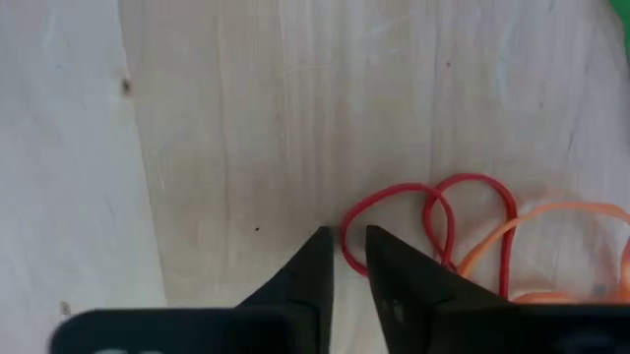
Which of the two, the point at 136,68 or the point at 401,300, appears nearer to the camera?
the point at 401,300

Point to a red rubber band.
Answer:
(394, 210)

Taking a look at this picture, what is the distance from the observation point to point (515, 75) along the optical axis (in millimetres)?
95

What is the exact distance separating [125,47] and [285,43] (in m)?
0.05

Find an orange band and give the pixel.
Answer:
[551,231]

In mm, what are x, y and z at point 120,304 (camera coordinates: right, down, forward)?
(-71, 45, 114)

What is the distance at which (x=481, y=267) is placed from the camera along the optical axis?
11.1 centimetres

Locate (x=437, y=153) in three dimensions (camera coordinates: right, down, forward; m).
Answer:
(0.038, -0.008, 0.101)

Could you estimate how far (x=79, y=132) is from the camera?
99mm

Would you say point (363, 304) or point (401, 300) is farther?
point (363, 304)

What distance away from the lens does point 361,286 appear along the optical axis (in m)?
0.11

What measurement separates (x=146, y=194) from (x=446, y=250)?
0.10 meters

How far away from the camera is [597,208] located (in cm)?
10.6

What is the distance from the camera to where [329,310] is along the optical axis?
3.01 inches

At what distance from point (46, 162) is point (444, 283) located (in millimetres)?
121

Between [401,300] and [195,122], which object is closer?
[401,300]

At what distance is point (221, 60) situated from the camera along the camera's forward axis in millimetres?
94

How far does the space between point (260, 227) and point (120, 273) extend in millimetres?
53

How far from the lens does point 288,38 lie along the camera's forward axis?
92mm
